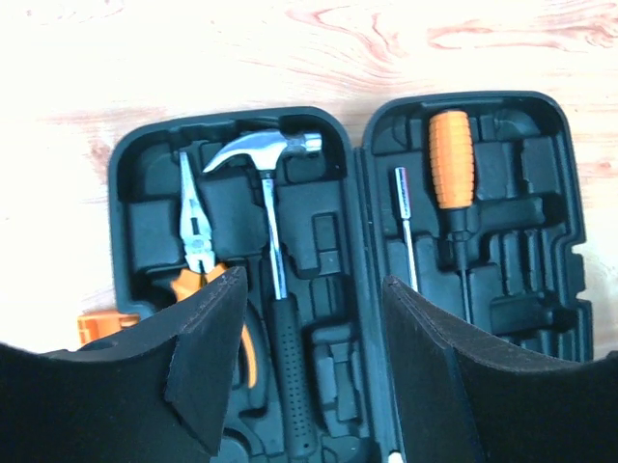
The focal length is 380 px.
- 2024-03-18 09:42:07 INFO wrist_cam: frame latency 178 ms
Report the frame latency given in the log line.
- The frame latency is 178 ms.
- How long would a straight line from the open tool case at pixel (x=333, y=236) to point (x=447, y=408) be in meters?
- As the crow flies, the open tool case at pixel (x=333, y=236) to point (x=447, y=408) is 0.167 m.
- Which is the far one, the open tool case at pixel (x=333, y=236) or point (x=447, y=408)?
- Out of the open tool case at pixel (x=333, y=236) and point (x=447, y=408), the one further from the camera is the open tool case at pixel (x=333, y=236).
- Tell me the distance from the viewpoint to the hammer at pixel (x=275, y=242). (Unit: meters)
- The hammer at pixel (x=275, y=242) lies at roughly 0.230 m from the camera.
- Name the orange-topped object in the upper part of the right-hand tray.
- It looks like a screwdriver with an orange handle.
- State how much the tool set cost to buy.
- I can't tell what the tool set cost from this photo.
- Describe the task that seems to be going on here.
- The gripper seems to be reaching into a toolbox to pick up a tool or put one away.
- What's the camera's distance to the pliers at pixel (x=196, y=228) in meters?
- The distance from the camera to the pliers at pixel (x=196, y=228) is 0.226 m.
